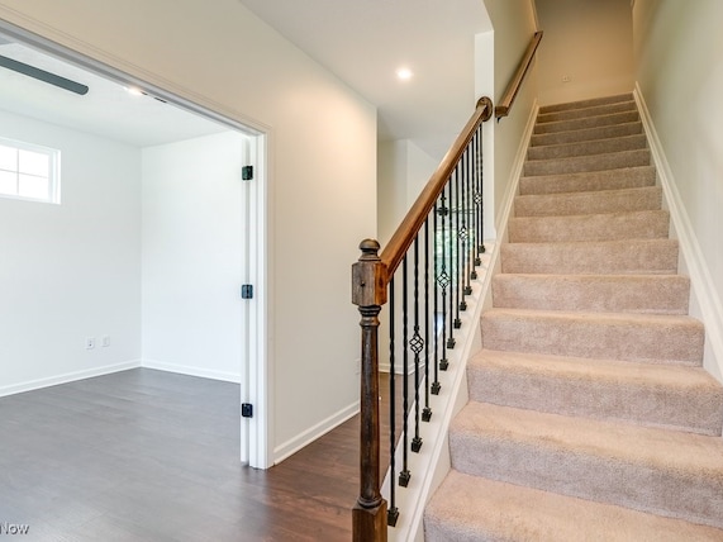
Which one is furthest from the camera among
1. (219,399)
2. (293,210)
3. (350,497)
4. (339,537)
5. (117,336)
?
(117,336)

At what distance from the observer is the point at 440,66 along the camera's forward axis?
3021 millimetres

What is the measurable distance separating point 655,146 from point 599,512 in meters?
2.66

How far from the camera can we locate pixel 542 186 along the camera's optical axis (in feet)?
10.2

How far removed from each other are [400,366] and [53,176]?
14.3 ft

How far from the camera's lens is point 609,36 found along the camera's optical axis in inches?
205

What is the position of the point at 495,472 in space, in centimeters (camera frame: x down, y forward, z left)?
(73, 151, -49)

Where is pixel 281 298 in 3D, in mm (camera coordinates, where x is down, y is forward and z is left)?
(173, 2663, 509)

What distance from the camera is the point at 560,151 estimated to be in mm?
3523

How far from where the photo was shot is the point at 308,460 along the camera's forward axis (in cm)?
259

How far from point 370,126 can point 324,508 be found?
2.95m

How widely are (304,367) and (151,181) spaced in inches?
143

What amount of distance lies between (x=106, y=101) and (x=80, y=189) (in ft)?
4.50

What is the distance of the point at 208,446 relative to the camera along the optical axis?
2806mm

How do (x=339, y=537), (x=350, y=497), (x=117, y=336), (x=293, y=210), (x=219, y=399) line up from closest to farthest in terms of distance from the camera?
(x=339, y=537) → (x=350, y=497) → (x=293, y=210) → (x=219, y=399) → (x=117, y=336)

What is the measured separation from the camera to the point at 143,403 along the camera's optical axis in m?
3.73

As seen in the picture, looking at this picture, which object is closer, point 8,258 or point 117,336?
point 8,258

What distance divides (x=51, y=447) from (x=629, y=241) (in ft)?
12.5

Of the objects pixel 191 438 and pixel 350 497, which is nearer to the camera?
pixel 350 497

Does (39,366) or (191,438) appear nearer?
(191,438)

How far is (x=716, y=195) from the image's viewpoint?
1732mm

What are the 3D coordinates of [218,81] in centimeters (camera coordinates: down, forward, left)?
(-99, 218, 75)

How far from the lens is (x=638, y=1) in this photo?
387 cm
